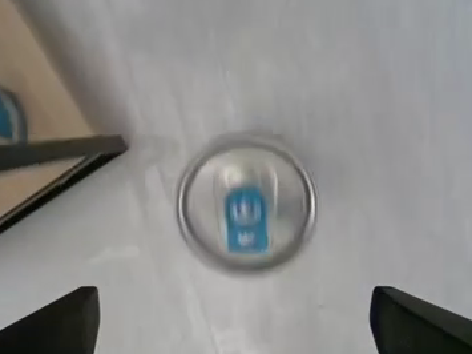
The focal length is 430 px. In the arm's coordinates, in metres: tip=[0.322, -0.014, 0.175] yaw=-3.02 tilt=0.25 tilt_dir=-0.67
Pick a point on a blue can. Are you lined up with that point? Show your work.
Blue can: pixel (246, 213)
Going straight down, the gripper lands at: (256, 211)
Offset right in the picture: about -0.007 m
Offset up in the picture: about -0.002 m
Picture right, in the arm's axes = (cos(yaw), sin(yaw)) = (cos(-3.02), sin(-3.02)) = (-0.993, -0.121)
Picture up, in the arm's axes = (-sin(yaw), cos(yaw)) = (0.121, -0.993)
Move = offset right * picture right + offset up * picture up = -0.007 * (-0.993, -0.121) + (-0.002) * (0.121, -0.993) = (0.007, 0.003) m
Goal = tip + move = (0.322, -0.014) + (0.007, 0.003) = (0.329, -0.011) m
Distance to move = sqrt(0.007^2 + 0.003^2) = 0.008 m
Lined up (within 0.02 m)? 0.008 < 0.02, so yes
